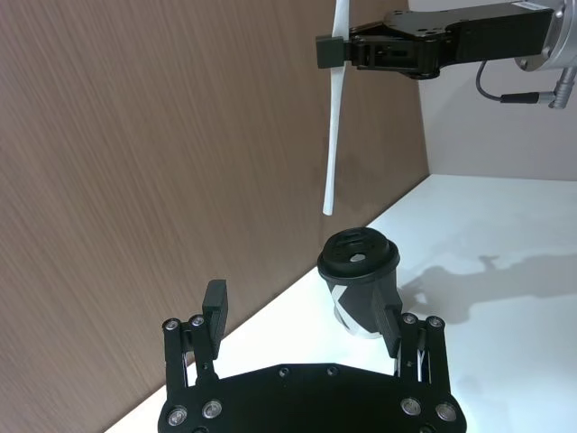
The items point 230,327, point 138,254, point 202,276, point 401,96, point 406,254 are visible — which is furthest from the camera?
point 401,96

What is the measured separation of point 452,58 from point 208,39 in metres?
0.285

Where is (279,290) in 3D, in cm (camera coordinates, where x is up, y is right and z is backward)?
(-10.8, -1.1, -53.8)

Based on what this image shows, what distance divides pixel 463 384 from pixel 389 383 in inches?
10.25

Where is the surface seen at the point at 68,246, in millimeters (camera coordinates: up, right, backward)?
(-27, -212, -340)

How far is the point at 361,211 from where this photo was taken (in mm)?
650

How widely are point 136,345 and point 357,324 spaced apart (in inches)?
9.87

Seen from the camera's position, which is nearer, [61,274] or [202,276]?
[61,274]

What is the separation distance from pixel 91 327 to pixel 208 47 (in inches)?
13.10

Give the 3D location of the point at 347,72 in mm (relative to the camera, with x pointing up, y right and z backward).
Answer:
(235, 97, -570)

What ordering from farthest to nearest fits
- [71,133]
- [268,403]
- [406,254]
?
1. [406,254]
2. [71,133]
3. [268,403]

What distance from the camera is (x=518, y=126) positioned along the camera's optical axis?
631 millimetres

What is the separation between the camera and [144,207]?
0.385 meters

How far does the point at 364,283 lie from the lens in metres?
0.358

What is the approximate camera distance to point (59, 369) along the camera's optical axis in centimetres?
35.0

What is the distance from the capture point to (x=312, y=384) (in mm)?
124

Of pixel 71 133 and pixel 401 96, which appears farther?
pixel 401 96

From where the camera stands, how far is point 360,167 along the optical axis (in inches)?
24.73

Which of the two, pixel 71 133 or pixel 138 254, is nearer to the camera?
pixel 71 133

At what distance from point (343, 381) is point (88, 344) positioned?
338mm

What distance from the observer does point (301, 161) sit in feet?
1.743

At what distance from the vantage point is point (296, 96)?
0.506 m

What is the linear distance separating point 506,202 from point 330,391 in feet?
1.985
